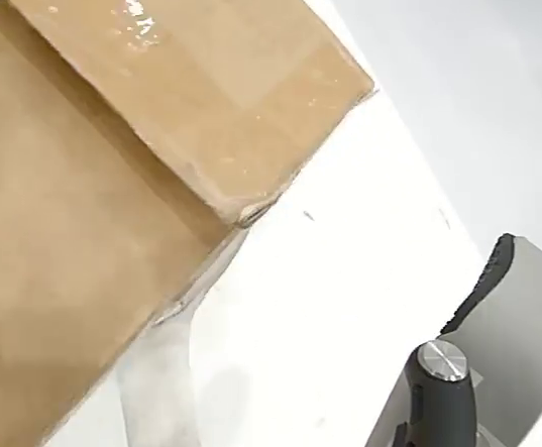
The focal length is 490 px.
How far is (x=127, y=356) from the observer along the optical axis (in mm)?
309

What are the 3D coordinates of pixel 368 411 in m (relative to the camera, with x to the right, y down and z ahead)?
(0.070, 0.151, 0.384)

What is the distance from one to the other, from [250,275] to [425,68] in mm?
1369

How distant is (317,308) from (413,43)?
1372 millimetres

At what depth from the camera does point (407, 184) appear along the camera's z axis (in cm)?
45.2

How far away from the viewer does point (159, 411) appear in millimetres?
310

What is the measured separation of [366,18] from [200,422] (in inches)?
55.74

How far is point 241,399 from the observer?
1.110ft

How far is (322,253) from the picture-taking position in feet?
1.297

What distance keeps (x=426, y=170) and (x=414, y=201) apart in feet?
0.121

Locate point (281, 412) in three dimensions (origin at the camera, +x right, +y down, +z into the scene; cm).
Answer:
(0.1, 14.0, 34.9)

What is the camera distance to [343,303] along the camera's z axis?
394mm

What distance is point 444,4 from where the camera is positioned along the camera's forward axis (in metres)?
1.653

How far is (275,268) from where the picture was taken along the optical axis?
37.4 cm

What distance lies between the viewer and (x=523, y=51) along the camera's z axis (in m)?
1.783

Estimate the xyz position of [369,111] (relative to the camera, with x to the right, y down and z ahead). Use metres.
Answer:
(0.081, -0.097, 0.449)
